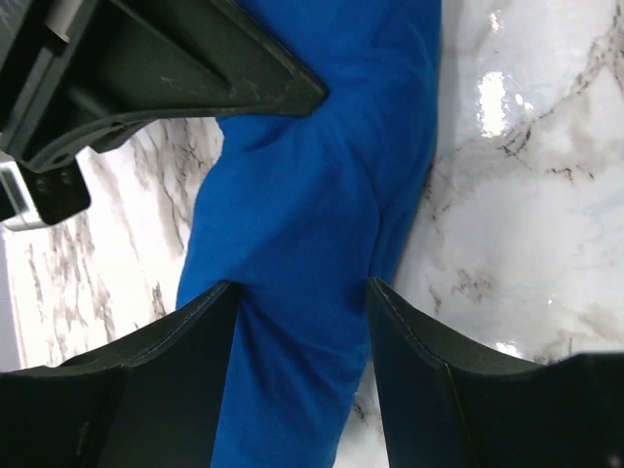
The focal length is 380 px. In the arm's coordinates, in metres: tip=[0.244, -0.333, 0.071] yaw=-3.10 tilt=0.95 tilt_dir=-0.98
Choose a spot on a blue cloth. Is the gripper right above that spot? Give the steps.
Blue cloth: at (306, 204)
Spot straight below the gripper: (298, 286)
Gap right in the picture ≈ 0.005 m
Gap up in the picture ≈ 0.032 m
Picture right, in the arm's axes = (cos(yaw), sin(yaw)) = (cos(-3.10), sin(-3.10)) = (-0.999, -0.042)
Picture up, in the arm's axes = (-sin(yaw), cos(yaw)) = (0.042, -0.999)
Move = gap right × picture right + gap up × picture up = 0.005 × (-0.999, -0.042) + 0.032 × (0.042, -0.999) = (-0.004, -0.032) m
New position = tip + move = (0.244, -0.333) + (-0.004, -0.032) = (0.240, -0.365) m
Distance to move = √((-0.004)² + (-0.032)²) = 0.032 m
Lined up (within 0.02 m)? 0.032 ≥ 0.02, so no
